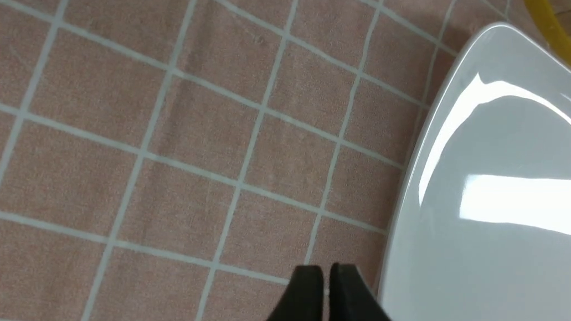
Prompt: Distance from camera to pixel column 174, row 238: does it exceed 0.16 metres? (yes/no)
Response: Yes.

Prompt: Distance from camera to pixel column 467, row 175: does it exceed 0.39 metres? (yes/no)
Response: No.

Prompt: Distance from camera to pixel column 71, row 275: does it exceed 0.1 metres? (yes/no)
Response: Yes.

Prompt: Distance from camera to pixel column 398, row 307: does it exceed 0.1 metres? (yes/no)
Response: Yes.

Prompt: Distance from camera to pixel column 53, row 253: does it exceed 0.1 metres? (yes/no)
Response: Yes.

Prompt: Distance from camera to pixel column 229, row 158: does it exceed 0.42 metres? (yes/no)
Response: No.

